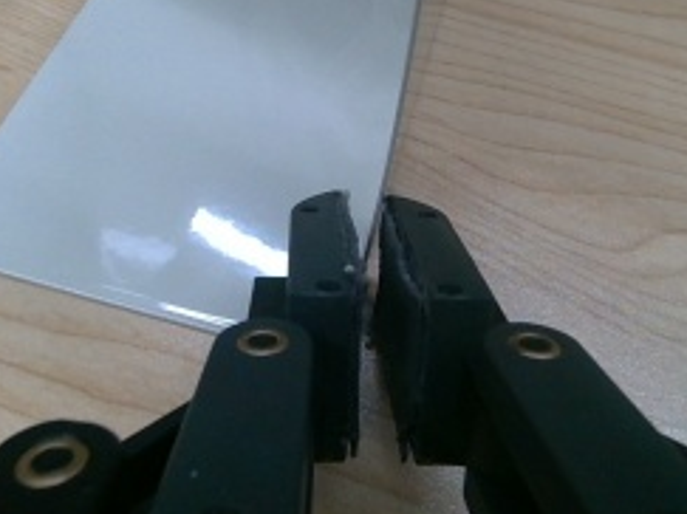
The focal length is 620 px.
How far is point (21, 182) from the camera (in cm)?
12.9
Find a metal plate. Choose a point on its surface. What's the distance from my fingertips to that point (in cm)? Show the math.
Where the fingertips would meet: pixel (361, 264), depth ~ 11.2 cm
Metal plate: pixel (202, 111), depth ~ 13.7 cm
Ahead = object depth - fingertip depth = 13.7 - 11.2 = 2.5 cm
Right of the fingertips ~ -3.3 cm
Down from the fingertips ~ -3.3 cm
Total distance = sqrt(ahead**2 + right**2 + down**2) = sqrt(2.5**2 + (-3.3)**2 + (-3.3)**2) = 5.3 cm
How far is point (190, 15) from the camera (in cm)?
15.3
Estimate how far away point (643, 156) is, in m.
0.128
